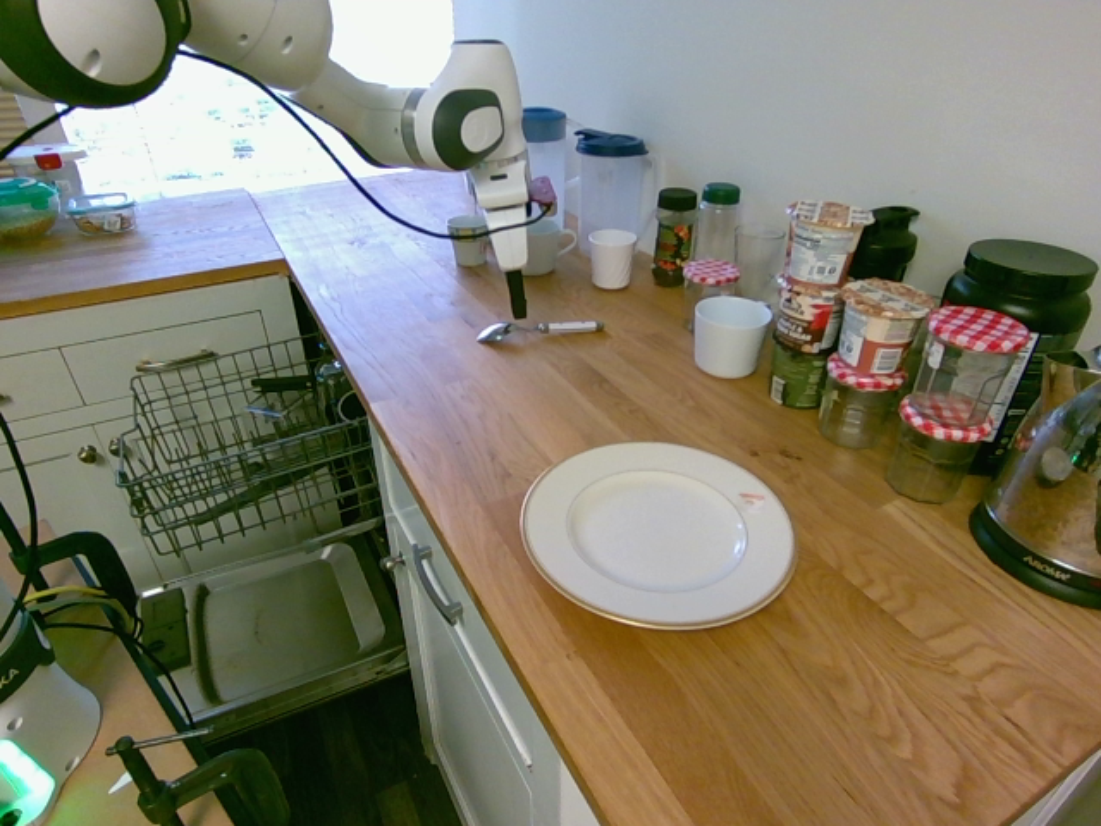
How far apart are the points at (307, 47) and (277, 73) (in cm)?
3.4
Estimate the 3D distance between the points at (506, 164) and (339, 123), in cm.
20.0
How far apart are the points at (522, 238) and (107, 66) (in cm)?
48.0
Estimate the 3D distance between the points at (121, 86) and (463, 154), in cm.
37.5
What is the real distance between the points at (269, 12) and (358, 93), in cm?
23.2
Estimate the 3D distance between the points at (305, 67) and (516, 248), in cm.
32.1
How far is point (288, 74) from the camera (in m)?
0.58
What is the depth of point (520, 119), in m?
0.82
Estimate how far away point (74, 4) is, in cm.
38.5
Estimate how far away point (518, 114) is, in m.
0.81
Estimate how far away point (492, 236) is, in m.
0.82
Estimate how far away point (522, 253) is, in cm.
83.6
